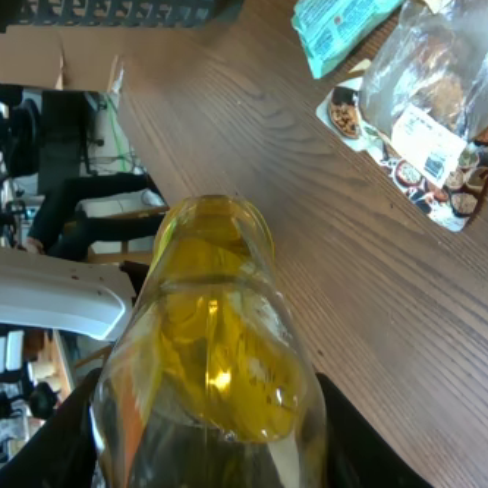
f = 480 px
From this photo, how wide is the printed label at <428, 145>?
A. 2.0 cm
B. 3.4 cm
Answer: B.
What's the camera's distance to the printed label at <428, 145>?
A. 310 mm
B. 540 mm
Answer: A.
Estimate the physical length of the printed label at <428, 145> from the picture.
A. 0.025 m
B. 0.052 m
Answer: B.
